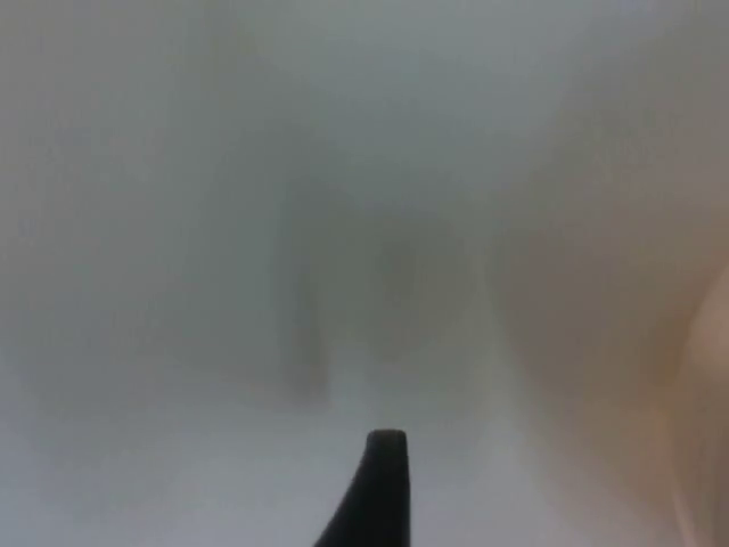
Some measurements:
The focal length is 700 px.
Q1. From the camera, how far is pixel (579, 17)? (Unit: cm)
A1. Approximately 14.8cm.

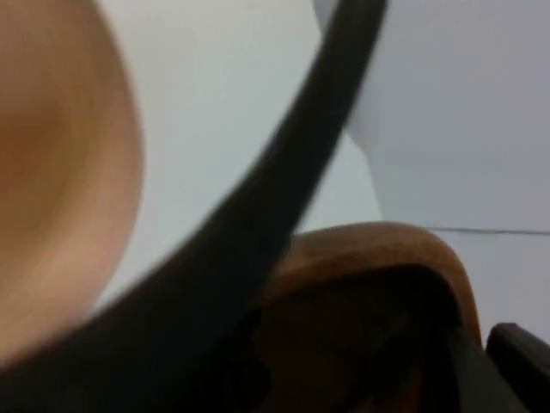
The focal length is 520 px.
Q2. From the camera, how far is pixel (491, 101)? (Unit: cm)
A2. Approximately 51.8cm.

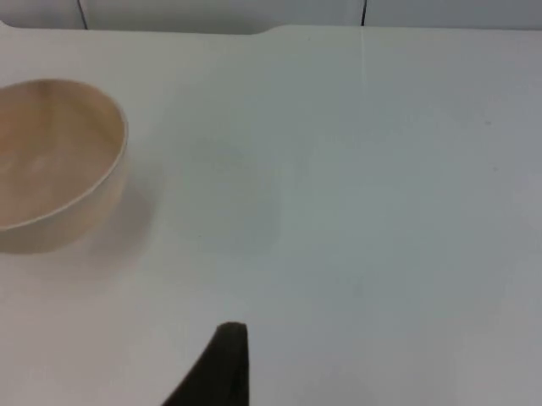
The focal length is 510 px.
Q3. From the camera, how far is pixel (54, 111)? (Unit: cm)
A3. Approximately 46.0cm.

